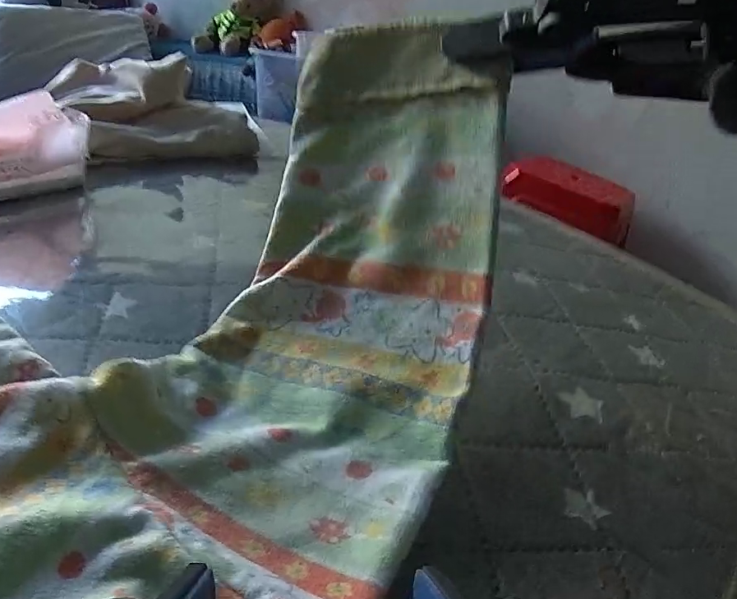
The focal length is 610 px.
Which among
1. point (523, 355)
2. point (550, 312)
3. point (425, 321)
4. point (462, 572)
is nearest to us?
point (462, 572)

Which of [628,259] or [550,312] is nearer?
[550,312]

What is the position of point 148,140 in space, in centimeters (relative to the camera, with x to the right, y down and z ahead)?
(-18.3, -14.3, 49.1)

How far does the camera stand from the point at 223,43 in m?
1.863

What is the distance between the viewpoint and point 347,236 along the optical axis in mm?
255

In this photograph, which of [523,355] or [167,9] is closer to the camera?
[523,355]

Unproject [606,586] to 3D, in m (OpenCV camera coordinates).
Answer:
(0.086, 0.096, 0.186)

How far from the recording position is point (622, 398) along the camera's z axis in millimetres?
290

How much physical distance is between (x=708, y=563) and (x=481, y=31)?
8.92 inches

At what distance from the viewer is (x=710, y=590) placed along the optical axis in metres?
0.189

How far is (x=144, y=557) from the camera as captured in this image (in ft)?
0.520

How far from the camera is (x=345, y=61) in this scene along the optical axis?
255 mm

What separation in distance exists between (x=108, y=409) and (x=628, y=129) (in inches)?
60.45

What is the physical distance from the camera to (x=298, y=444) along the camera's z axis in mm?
218

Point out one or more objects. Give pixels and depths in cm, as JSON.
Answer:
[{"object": "grey star-quilted mat", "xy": [583, 379], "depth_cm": 29.9}]

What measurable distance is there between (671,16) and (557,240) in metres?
0.307

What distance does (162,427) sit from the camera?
21.1 cm

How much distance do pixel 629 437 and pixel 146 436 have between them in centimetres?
21.2
